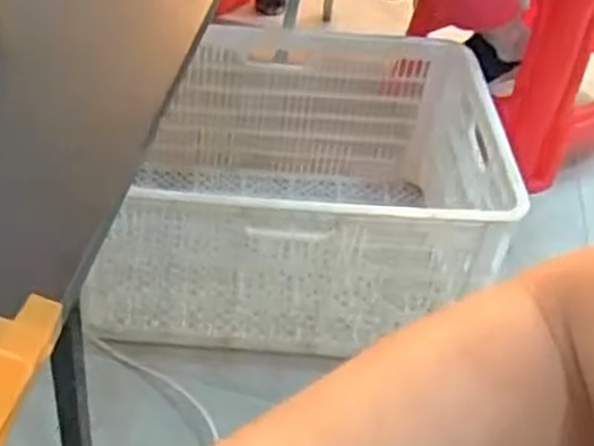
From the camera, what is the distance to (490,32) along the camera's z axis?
1641 millimetres

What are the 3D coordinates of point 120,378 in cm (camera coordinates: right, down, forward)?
(-25.9, 22.6, 122.2)

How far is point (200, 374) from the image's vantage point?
127.4cm

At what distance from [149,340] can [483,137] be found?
0.586 metres

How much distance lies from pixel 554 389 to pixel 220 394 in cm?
100.9

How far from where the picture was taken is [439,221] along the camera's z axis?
1.124 m

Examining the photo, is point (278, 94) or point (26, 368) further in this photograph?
point (278, 94)

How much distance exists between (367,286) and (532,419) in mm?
1117

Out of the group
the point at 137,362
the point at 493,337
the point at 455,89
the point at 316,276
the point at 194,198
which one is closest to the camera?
the point at 493,337

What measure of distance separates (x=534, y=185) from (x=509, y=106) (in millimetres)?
171

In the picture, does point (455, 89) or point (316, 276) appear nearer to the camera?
point (316, 276)

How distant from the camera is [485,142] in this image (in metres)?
1.281

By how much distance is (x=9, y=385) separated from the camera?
349 millimetres

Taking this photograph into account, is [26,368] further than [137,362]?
No

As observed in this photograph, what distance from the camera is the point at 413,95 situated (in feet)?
5.134

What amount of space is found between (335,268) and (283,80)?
14.17 inches

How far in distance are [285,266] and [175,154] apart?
32.6cm

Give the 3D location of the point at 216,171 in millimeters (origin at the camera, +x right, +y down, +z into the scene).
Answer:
(-153, -98, 1578)

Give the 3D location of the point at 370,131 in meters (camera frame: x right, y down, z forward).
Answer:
(0.134, -0.171, 1.581)

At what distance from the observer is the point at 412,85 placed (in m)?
1.552

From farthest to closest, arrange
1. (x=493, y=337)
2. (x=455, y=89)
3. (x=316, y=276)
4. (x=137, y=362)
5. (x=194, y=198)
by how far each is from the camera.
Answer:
(x=455, y=89) → (x=316, y=276) → (x=137, y=362) → (x=194, y=198) → (x=493, y=337)

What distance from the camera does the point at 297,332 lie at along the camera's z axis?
1.347 m

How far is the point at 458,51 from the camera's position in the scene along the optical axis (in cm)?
153.9
